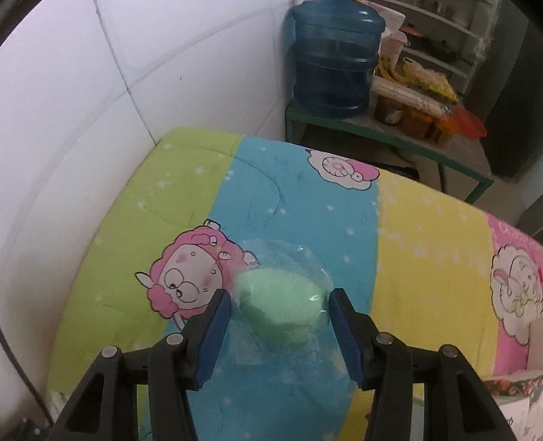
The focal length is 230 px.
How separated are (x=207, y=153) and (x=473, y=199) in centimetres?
98.4

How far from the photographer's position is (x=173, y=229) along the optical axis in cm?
17.3

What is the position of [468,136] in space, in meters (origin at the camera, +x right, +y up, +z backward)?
(0.805, 0.362, -0.654)

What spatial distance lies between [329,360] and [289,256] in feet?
0.242

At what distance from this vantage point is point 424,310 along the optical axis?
0.416 ft

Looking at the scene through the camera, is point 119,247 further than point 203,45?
No

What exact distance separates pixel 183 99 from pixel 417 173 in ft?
4.508

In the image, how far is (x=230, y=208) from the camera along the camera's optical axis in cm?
17.8

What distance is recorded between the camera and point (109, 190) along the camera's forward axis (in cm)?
20.6

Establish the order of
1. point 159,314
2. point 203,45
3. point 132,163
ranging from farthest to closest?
point 203,45 > point 132,163 > point 159,314

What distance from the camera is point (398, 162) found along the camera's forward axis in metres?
1.234

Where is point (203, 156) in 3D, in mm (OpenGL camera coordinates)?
(-65, 61, -210)

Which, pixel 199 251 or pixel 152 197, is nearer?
pixel 199 251

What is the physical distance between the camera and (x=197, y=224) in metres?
0.173

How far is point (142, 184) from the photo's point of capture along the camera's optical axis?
0.201m

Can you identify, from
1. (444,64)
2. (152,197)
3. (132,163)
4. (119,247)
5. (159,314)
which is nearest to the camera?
(159,314)

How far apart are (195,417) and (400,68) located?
1.400m

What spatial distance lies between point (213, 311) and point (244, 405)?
7.2 centimetres

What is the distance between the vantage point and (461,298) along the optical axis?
0.126m

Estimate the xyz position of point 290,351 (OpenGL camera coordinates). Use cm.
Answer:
(1.1, -7.7, -12.1)

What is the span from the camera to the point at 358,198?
0.575 feet

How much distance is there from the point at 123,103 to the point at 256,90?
0.362 meters

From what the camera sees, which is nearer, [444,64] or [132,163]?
[132,163]
